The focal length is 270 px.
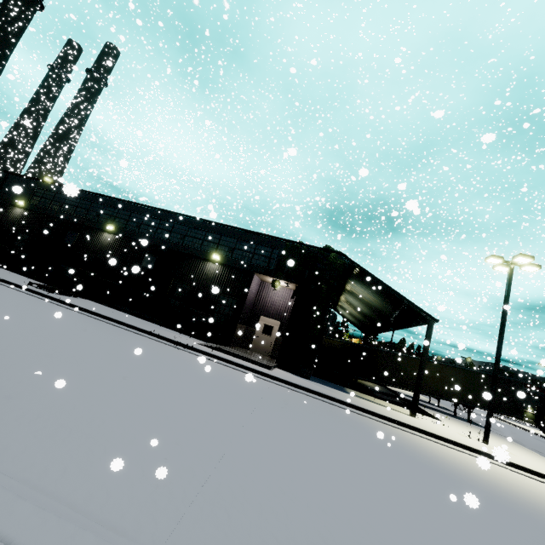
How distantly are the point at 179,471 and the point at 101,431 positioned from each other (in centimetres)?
144

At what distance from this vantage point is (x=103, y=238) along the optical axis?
20.7 metres

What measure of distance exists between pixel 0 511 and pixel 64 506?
0.64 m

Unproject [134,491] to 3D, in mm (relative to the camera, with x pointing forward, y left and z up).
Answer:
(3264, 1657, -2626)

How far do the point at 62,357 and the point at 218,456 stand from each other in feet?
16.9

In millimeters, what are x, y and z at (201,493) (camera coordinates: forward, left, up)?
(3602, 940, -2921)

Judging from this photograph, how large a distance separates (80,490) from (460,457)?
12.5 meters

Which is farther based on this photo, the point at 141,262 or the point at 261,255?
the point at 141,262

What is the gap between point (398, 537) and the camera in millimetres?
4062

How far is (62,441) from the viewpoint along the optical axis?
3734 mm

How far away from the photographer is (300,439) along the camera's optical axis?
21.9 feet

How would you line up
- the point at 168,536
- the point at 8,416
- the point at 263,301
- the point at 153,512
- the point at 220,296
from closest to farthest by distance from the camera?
1. the point at 168,536
2. the point at 153,512
3. the point at 8,416
4. the point at 220,296
5. the point at 263,301

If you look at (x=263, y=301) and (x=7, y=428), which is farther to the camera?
(x=263, y=301)

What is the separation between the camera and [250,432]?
6.20 m

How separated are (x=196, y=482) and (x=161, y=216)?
1940cm

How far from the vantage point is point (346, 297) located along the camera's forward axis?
26.6 m

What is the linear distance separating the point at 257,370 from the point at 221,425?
7364mm

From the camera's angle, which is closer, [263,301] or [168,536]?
[168,536]

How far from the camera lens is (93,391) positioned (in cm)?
563

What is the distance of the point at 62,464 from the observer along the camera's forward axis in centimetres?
332

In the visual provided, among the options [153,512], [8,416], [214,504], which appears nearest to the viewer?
[153,512]

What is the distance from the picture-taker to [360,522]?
4.13 meters

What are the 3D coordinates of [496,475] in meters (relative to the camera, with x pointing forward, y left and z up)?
(9.40, -7.74, -7.00)
